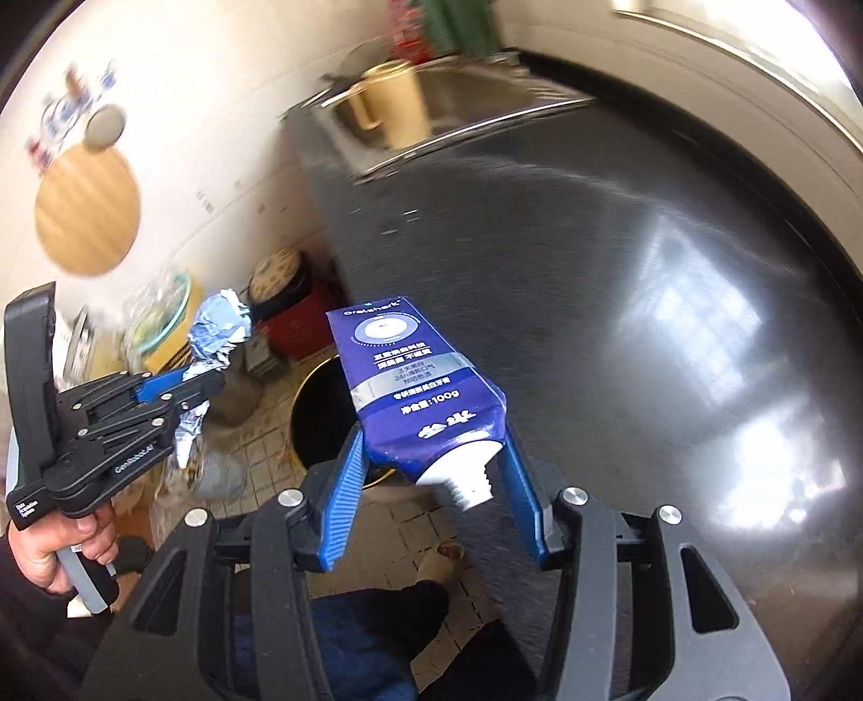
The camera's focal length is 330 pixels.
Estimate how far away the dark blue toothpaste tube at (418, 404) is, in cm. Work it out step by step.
Real span ≈ 4.8 cm
Endpoints: (360, 421), (492, 383)
Apparent span = sqrt((492 - 360)^2 + (421 - 383)^2) = 137 px
Depth = focal length * real span / apparent span = 330 * 4.8 / 137 = 11.6 cm
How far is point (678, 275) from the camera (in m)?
0.218
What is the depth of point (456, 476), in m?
0.103
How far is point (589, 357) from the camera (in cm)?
21.0
